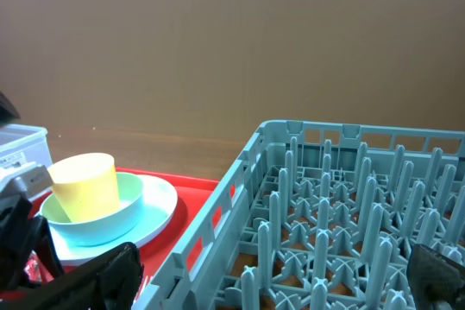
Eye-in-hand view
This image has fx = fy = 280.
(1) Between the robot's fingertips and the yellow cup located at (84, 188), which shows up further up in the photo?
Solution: The yellow cup located at (84, 188) is further up in the photo.
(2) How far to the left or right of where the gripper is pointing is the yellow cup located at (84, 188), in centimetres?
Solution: Roughly 22.3 centimetres left.
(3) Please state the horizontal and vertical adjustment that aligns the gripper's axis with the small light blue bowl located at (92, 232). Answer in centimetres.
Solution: It's 20.9 centimetres left and 14.4 centimetres down in the gripper's frame.
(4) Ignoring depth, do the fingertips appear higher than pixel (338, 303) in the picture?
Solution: Yes.
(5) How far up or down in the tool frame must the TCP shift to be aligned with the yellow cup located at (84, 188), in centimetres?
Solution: The up/down move of the end effector in its own frame that lines it up with the yellow cup located at (84, 188) is 10.1 centimetres down.
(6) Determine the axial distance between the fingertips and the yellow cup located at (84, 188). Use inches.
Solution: Close to 8.1 inches.
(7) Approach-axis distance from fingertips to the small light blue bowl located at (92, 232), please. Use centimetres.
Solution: About 17.9 centimetres.
